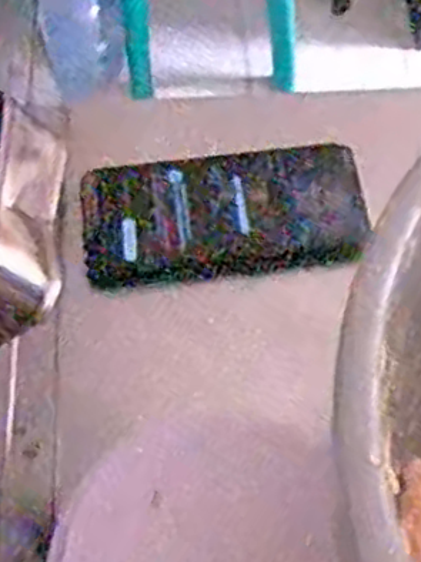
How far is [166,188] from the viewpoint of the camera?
53.2 cm

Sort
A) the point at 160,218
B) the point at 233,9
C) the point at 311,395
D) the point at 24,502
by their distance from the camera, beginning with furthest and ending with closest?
the point at 233,9 > the point at 160,218 > the point at 311,395 > the point at 24,502

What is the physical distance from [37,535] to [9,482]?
2.7 centimetres

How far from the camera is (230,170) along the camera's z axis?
0.538 meters

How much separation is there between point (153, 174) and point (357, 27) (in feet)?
4.730

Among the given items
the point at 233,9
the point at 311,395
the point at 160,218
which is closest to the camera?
the point at 311,395

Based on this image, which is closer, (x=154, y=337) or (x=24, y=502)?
(x=24, y=502)

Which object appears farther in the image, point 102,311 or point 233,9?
point 233,9

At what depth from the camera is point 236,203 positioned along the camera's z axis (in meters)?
0.528

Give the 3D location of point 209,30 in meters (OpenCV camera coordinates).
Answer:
(-0.002, -0.446, 1.622)

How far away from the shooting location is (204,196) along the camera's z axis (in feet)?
1.741

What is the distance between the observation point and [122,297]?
19.59 inches

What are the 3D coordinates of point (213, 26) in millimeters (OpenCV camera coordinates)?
(6, -453, 1617)

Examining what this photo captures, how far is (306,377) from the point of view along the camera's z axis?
0.463m

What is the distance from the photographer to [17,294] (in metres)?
0.324

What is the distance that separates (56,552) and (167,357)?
117 millimetres

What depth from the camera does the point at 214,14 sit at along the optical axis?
159.0 cm

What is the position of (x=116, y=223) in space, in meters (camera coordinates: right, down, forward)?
(-0.053, -0.033, 0.518)

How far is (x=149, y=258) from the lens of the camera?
1.674 ft

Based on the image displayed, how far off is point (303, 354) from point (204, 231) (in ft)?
0.317

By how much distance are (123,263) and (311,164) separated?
0.424ft

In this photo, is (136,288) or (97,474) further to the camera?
(136,288)

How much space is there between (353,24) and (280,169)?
4.661 feet
